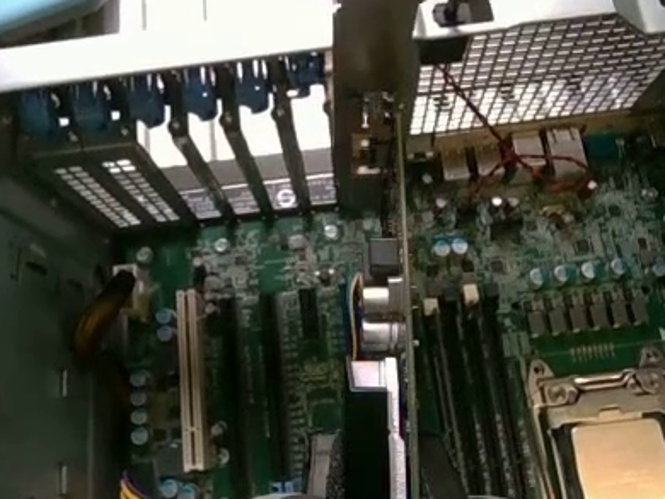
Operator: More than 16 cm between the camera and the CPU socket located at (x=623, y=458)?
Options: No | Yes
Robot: Yes
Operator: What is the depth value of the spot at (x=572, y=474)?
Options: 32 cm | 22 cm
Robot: 32 cm
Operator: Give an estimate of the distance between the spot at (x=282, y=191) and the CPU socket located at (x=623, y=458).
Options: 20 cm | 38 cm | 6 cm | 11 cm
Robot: 20 cm
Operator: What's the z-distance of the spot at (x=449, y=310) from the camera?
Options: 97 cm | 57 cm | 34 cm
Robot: 34 cm
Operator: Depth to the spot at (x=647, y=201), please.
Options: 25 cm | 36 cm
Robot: 36 cm
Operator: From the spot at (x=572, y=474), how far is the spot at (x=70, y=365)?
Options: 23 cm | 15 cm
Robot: 23 cm
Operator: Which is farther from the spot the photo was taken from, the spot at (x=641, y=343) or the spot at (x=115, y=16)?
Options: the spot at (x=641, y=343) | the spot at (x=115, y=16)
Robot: the spot at (x=115, y=16)
